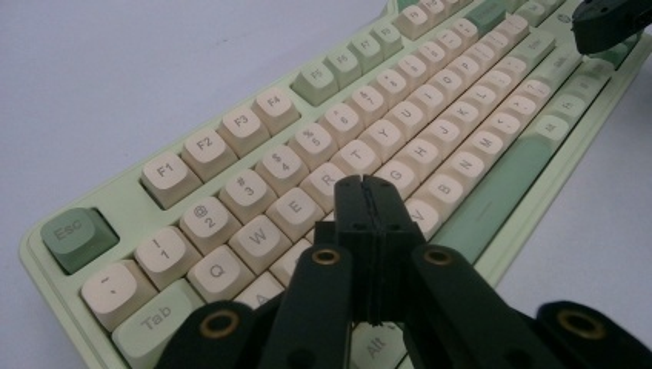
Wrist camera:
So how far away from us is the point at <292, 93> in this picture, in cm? Looks like 17.3 cm.
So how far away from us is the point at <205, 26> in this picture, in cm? Looks like 25.2 cm.
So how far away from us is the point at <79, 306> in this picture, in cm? Looks like 11.2 cm.
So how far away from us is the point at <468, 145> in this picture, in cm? Looks like 16.2 cm.
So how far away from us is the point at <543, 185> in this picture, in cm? Looks like 15.6 cm.
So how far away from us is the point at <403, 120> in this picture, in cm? Looks like 16.4 cm.
